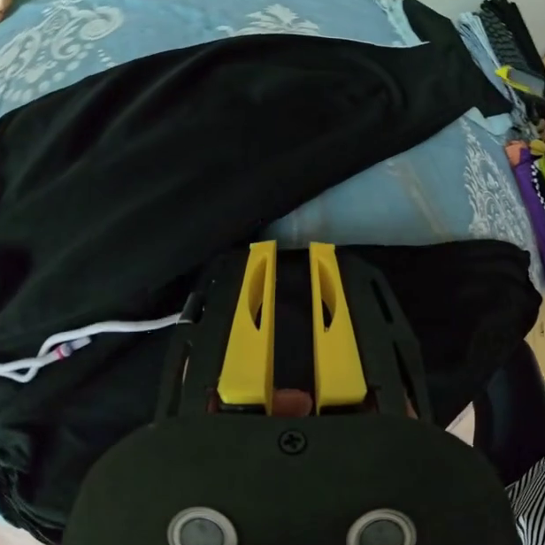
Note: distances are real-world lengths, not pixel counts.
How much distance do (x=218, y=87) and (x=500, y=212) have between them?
2.103ft

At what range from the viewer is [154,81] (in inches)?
8.84

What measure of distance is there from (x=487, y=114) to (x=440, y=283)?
63.8 cm

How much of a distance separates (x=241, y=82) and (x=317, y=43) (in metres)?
0.209

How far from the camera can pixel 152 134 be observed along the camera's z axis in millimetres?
222

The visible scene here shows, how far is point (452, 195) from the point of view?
1.188 feet

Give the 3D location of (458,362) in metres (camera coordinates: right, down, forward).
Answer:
(0.276, 0.142, 0.297)

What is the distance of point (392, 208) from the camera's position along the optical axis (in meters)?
0.311

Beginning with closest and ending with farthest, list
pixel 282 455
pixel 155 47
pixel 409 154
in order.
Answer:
pixel 282 455, pixel 155 47, pixel 409 154

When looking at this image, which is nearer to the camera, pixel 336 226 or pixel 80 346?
pixel 80 346

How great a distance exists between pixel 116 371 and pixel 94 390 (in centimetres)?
3.3

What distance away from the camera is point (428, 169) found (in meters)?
0.352

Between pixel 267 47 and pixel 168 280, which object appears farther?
pixel 267 47

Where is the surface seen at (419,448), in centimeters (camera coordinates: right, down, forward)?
(3.4, 4.3, 4.4)

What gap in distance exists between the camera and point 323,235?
27.3 cm

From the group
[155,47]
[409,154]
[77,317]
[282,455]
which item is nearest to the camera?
[282,455]

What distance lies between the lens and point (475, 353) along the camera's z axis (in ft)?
1.019

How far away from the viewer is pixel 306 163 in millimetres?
259

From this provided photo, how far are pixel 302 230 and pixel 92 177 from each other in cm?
22.9

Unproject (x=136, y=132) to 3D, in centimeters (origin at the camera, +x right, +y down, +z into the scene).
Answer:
(-14.8, -14.5, 21.8)

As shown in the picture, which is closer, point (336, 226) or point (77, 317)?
point (77, 317)

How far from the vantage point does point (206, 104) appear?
24.1cm

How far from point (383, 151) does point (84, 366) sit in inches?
17.62
